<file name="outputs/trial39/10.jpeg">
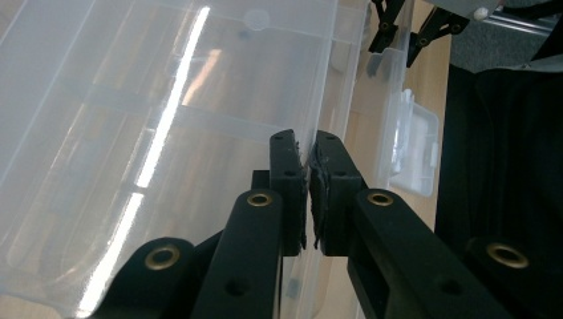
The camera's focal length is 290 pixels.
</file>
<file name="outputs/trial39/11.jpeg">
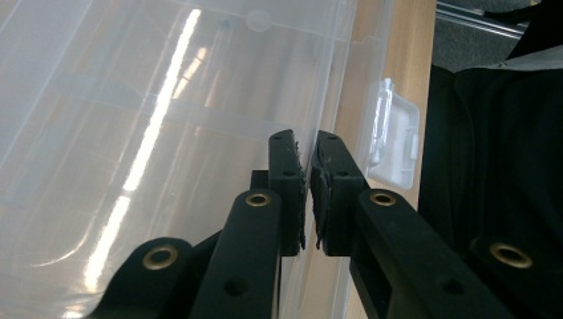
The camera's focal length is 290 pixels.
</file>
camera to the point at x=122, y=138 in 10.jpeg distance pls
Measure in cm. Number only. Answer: 19.6
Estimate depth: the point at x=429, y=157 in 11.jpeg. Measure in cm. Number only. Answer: 30.0
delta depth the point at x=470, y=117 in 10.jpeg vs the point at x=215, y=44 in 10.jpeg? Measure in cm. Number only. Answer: 9.8
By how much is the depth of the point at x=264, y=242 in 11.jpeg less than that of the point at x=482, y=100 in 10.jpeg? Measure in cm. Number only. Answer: 26.5
